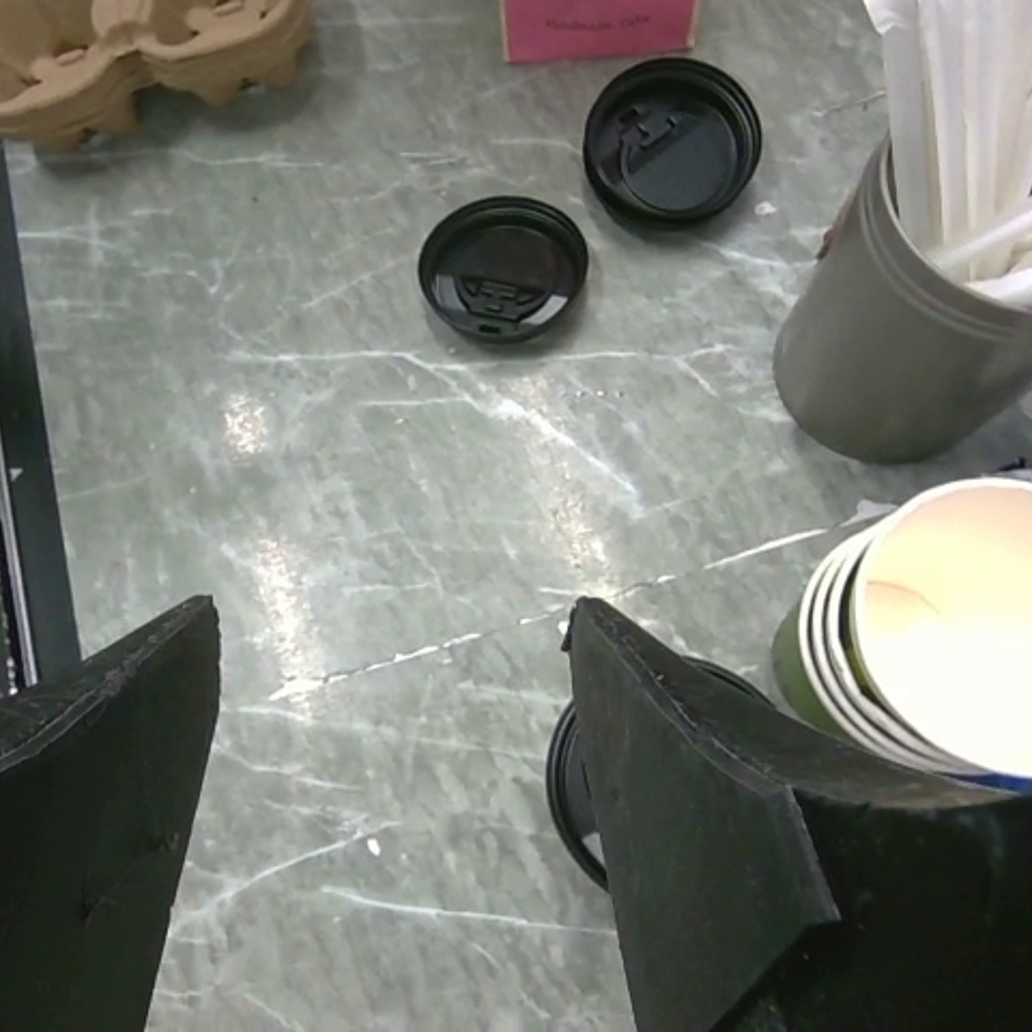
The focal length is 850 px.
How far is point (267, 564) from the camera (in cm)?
45.9
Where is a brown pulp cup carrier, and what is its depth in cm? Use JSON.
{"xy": [13, 69], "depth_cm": 52.1}
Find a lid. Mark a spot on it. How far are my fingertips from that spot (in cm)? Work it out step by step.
Where the fingertips would meet: at (394, 616), depth ~ 14.9 cm
Lid: at (506, 259), depth ~ 47.4 cm
Forward = object depth - fingertip depth = 47.4 - 14.9 = 32.5 cm
Right of the fingertips ~ 5.1 cm
Down from the fingertips ~ -16.0 cm
Straight-line distance = sqrt(forward**2 + right**2 + down**2) = sqrt(32.5**2 + 5.1**2 + (-16.0)**2) = 36.6 cm
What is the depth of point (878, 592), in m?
0.26
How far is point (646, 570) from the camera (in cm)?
42.7
